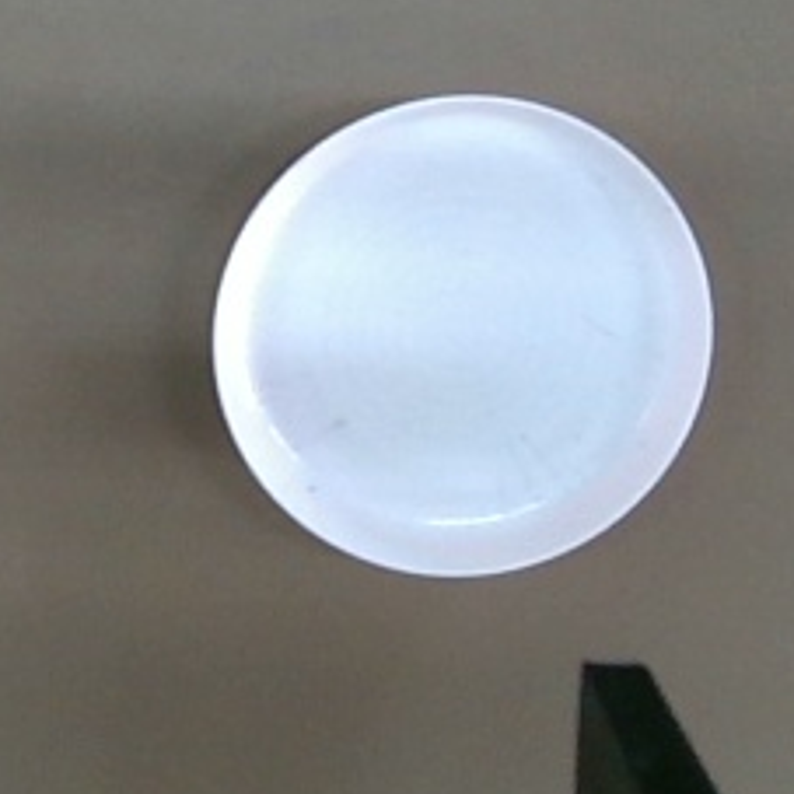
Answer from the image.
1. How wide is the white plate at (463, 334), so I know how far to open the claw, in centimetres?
My estimate is 18.6 cm.
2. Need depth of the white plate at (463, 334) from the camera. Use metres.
0.519 m.
